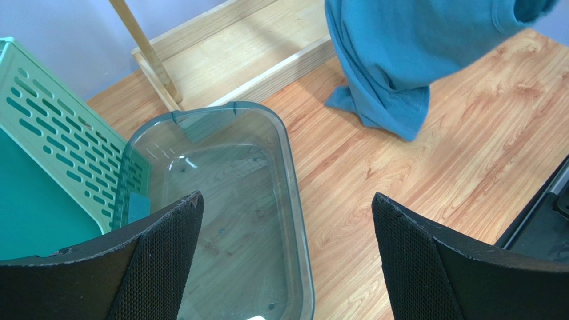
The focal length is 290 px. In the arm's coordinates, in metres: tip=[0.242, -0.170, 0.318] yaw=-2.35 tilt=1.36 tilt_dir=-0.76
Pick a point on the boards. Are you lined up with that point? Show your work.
Boards: pixel (290, 66)
Going straight down, the gripper lands at: (301, 266)
Gap right in the image: about -0.018 m
Gap up in the image: about 0.362 m
Image right, in the arm's axes = (cos(yaw), sin(yaw)) = (cos(-2.35), sin(-2.35)) = (-0.703, -0.711)
Image up, in the arm's axes = (-sin(yaw), cos(yaw)) = (0.711, -0.703)
Move = gap right * image right + gap up * image up = -0.018 * (-0.703, -0.711) + 0.362 * (0.711, -0.703) = (0.270, -0.242) m
Target = tip + move = (0.242, -0.170) + (0.270, -0.242) = (0.512, -0.412) m
Distance to move = sqrt(0.270^2 + (-0.242)^2) = 0.363 m
Lined up (within 0.02 m)? 0.363 >= 0.02, so no
